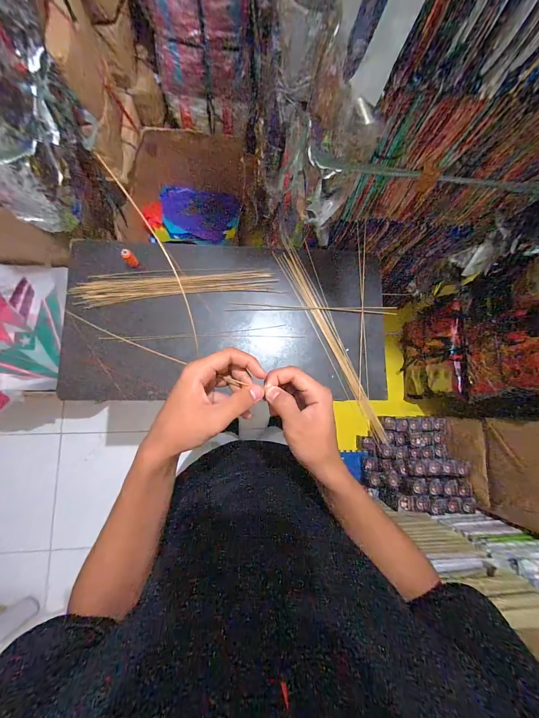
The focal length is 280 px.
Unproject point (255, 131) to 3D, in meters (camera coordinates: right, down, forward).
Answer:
(-0.065, -1.065, 1.306)

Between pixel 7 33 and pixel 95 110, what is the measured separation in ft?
1.485

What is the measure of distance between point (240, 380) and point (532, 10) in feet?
2.047

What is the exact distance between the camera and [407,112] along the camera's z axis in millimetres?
511

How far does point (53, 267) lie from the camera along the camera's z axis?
93.0 cm

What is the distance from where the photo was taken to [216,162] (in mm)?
1268

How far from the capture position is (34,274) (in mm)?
920

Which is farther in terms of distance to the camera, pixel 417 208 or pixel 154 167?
pixel 154 167

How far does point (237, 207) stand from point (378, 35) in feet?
3.446

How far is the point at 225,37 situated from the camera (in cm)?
104.1

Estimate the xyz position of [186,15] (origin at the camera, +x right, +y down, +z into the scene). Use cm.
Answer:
(-29.4, -121.5, 98.6)

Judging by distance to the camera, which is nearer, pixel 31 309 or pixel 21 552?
pixel 31 309

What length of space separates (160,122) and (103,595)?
1.717 meters

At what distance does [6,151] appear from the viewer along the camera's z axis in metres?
0.561

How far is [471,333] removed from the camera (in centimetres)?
107.7

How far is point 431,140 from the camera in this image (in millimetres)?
574

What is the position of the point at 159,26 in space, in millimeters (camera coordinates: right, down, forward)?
(-396, -1200, 1006)

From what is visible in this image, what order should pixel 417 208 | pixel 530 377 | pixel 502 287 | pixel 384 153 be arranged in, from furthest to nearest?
pixel 502 287
pixel 530 377
pixel 417 208
pixel 384 153

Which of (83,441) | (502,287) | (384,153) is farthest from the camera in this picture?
(83,441)

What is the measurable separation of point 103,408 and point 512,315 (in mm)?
1727

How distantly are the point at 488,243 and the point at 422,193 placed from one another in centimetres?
32.6

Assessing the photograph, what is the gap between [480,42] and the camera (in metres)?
0.406

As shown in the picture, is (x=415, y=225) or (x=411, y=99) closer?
(x=411, y=99)
